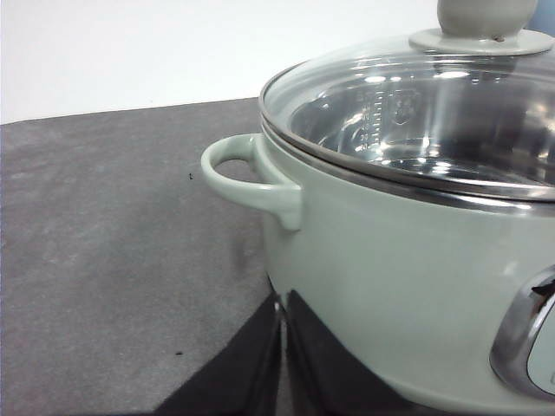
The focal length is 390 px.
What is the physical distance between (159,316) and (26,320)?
3.84 inches

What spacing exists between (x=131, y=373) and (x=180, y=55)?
0.56 metres

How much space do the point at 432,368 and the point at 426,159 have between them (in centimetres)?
21.0

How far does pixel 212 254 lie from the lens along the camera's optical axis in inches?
13.42

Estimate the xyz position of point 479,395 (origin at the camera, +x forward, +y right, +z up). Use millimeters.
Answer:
(173, 83, -82)

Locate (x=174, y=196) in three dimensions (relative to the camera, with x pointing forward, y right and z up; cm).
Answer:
(42.8, -12.4, 1.2)

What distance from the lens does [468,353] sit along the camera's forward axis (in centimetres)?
16.3

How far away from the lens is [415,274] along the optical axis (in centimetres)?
15.6

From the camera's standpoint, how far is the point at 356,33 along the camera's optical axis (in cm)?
70.3

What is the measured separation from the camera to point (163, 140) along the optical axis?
0.56 meters

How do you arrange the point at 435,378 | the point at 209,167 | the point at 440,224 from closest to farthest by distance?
the point at 440,224 → the point at 435,378 → the point at 209,167

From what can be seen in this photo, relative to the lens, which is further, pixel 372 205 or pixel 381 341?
pixel 381 341

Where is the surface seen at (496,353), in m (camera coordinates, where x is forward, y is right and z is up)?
(0.158, 0.083, -0.058)

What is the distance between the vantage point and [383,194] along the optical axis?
0.489 ft

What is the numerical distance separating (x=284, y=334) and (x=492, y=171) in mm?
282

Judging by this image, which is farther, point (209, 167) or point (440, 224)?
point (209, 167)

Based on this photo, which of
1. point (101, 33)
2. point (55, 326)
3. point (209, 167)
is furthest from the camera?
point (101, 33)

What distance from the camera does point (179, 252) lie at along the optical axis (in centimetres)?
34.4

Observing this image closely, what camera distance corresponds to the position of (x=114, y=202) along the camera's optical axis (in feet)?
1.39

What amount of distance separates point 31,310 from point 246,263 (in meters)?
0.16

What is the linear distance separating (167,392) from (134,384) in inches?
0.88

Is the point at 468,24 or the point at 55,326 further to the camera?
the point at 55,326

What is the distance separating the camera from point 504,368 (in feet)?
0.52
